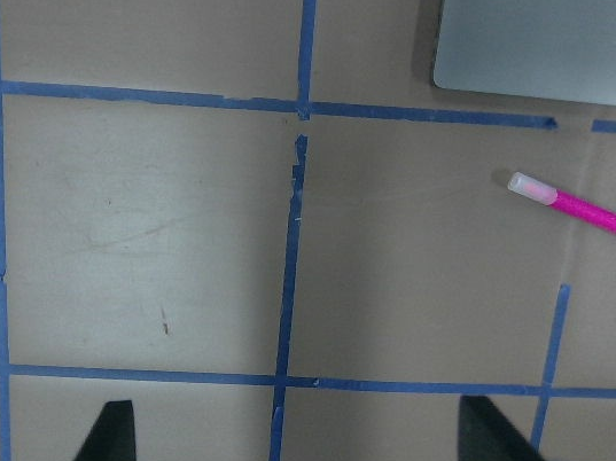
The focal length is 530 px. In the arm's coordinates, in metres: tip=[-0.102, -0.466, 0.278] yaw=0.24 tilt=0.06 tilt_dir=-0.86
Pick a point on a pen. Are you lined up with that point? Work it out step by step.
Pen: at (569, 200)
Spot straight below the gripper: (259, 230)
Gap right in the picture: about 0.256 m
Gap up in the picture: about 0.021 m
Picture right, in the arm's axes = (cos(yaw), sin(yaw)) = (cos(0.24), sin(0.24)) = (0.971, 0.238)
Picture up, in the arm's axes = (-sin(yaw), cos(yaw)) = (-0.238, 0.971)
Move = gap right * picture right + gap up * picture up = 0.256 * (0.971, 0.238) + 0.021 * (-0.238, 0.971) = (0.244, 0.081) m
New position = tip + move = (-0.102, -0.466) + (0.244, 0.081) = (0.142, -0.385) m
Distance to move = sqrt(0.244^2 + 0.081^2) = 0.257 m
Lined up (within 0.02 m)? 0.257 >= 0.02, so no
